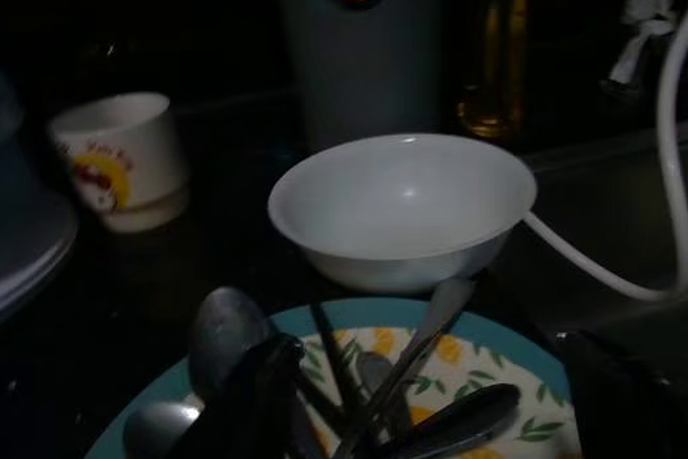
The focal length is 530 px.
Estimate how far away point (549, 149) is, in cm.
48.7
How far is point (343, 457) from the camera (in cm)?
20.7
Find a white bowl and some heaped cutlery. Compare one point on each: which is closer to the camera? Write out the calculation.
White bowl: at (403, 209), depth ≈ 37.6 cm
Heaped cutlery: at (390, 444), depth ≈ 20.0 cm
Compare the depths: 20.0 < 37.6
Answer: heaped cutlery
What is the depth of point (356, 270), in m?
0.277
